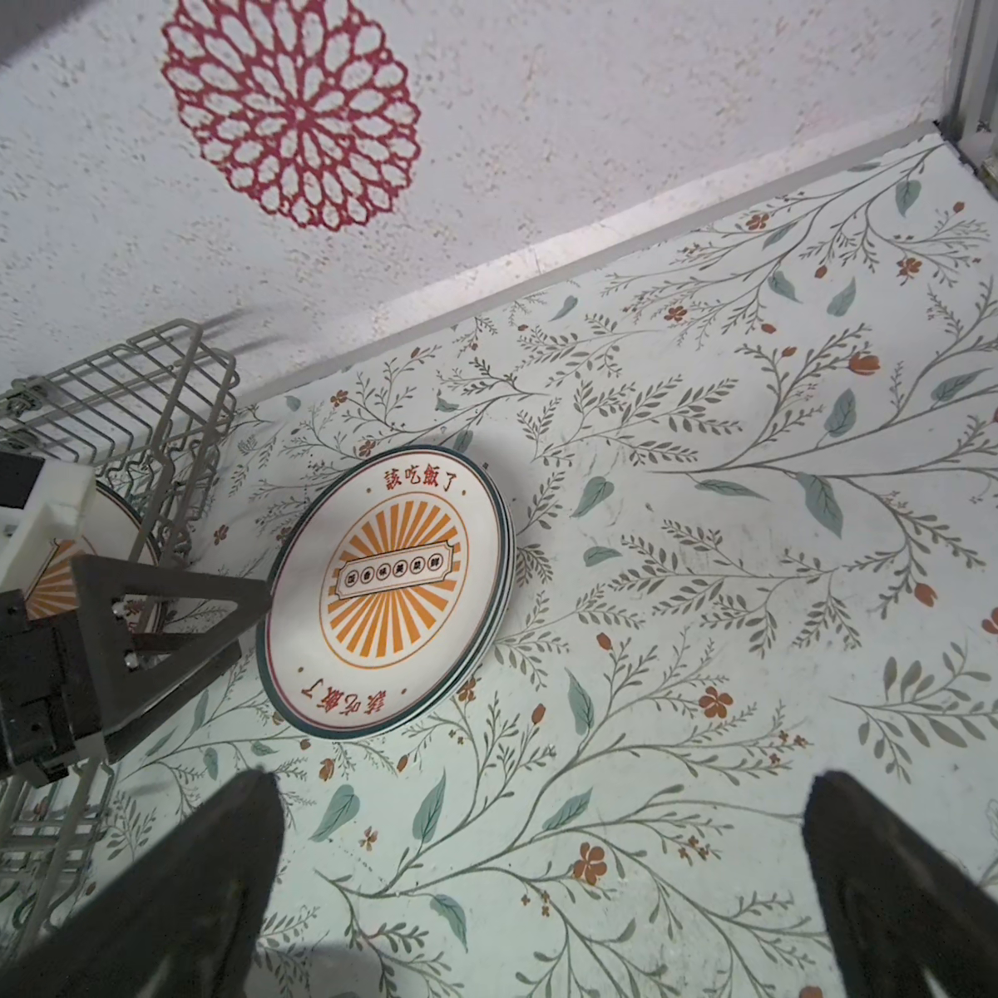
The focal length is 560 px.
Question: Is the small round plate seen at (393, 566) positioned less than 10 centimetres from the arm's fingertips?
1: No
2: Yes
Answer: 1

